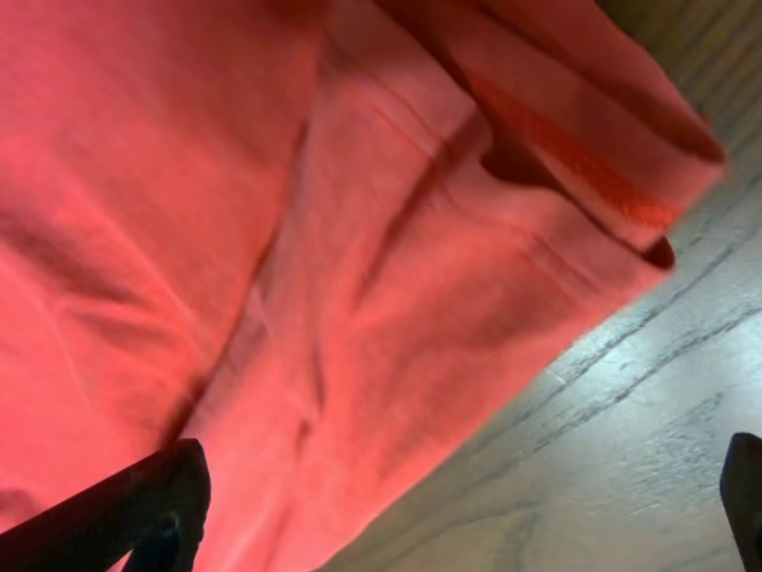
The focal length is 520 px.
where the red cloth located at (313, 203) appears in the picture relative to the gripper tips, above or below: above
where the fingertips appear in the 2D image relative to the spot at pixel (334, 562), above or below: above
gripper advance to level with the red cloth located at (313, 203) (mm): 73
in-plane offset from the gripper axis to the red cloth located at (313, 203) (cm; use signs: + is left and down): (4.2, -3.1)
